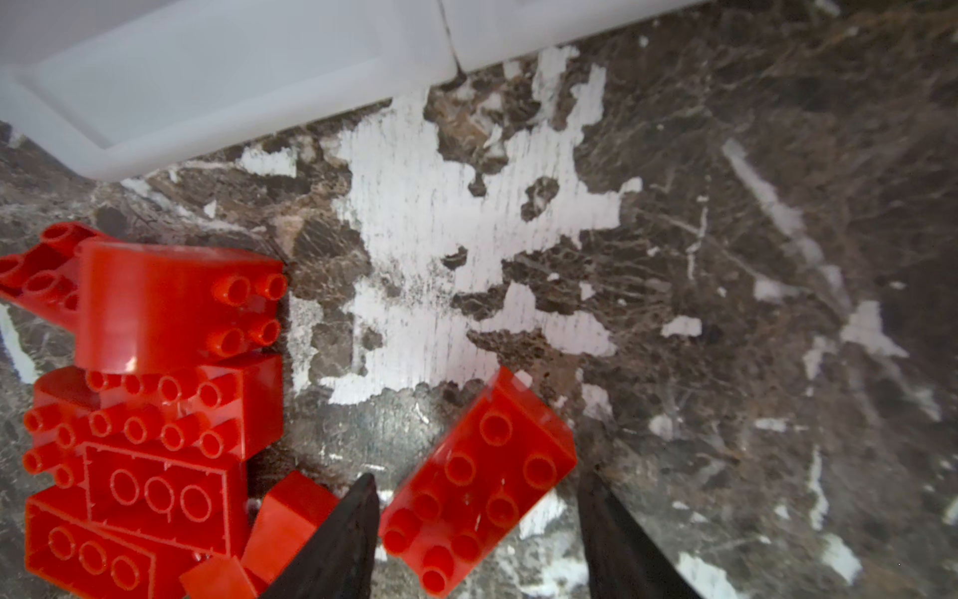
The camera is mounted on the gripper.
<question>how far forward along the gripper's axis is the long red lego @ [503, 456] relative to the finger tips
Measure in mm.</question>
<answer>approx. 6 mm</answer>
<question>What's the left-right separation from the fingertips to the long red lego @ [503, 456], in mm?</question>
<answer>right: 8 mm</answer>
